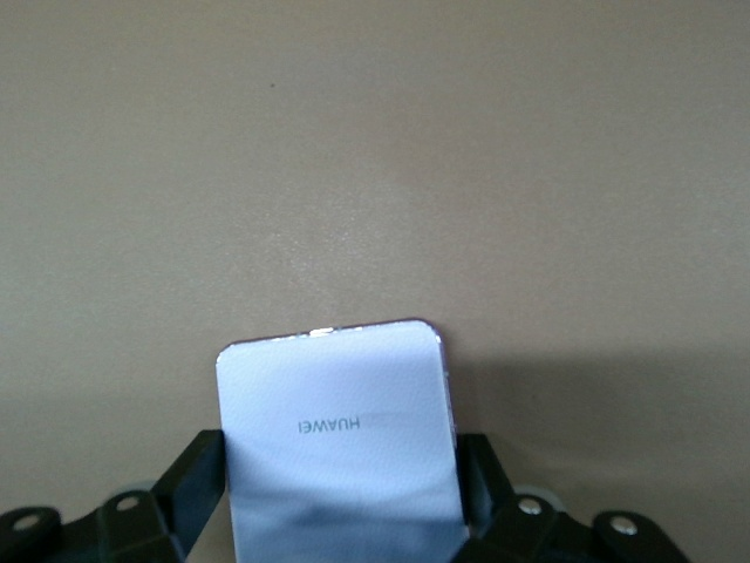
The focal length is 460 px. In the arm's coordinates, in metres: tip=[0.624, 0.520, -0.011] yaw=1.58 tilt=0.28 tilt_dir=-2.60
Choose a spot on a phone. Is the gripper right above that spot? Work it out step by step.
Phone: pixel (336, 419)
Where the gripper would land: (348, 448)
Gap right in the picture ≈ 0.002 m
Gap up in the picture ≈ 0.015 m
Picture right, in the arm's axes = (cos(yaw), sin(yaw)) = (cos(1.58), sin(1.58)) = (-0.009, 1.000)
Picture up, in the arm's axes = (-sin(yaw), cos(yaw)) = (-1.000, -0.009)
Move = gap right * picture right + gap up * picture up = 0.002 * (-0.009, 1.000) + 0.015 * (-1.000, -0.009) = (-0.015, 0.002) m
New position = tip + move = (0.624, 0.520) + (-0.015, 0.002) = (0.609, 0.522) m
Length of the move = sqrt((-0.015)^2 + 0.002^2) = 0.015 m
Lined up (within 0.02 m)? 0.015 < 0.02, so yes
